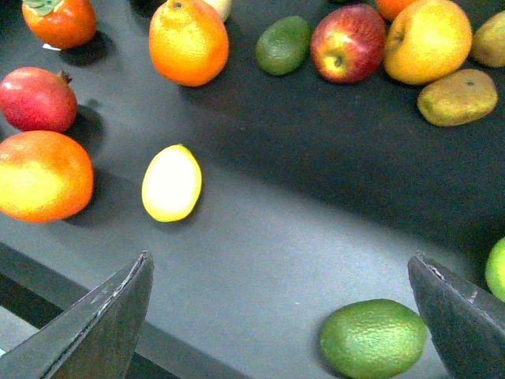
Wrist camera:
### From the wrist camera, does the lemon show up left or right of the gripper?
Left

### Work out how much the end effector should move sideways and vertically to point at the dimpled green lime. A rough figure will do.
Right by 0.08 metres; down by 0.13 metres

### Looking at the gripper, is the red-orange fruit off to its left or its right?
Left

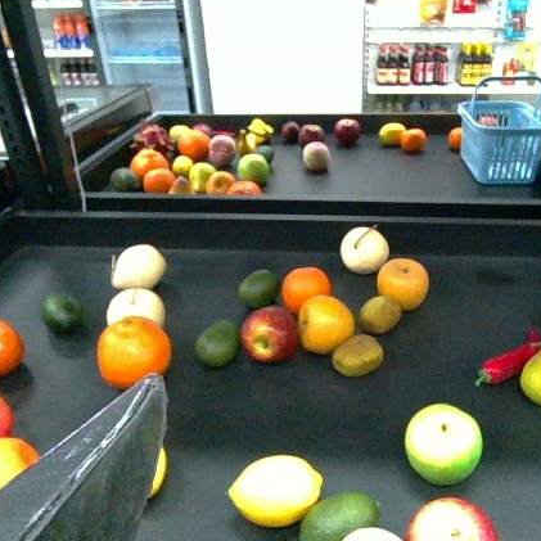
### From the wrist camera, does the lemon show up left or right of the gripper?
Left

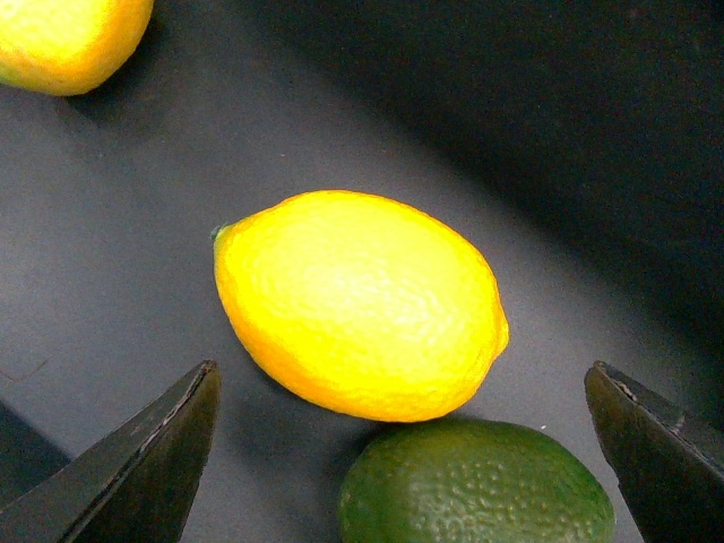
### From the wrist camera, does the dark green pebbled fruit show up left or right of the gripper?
Right

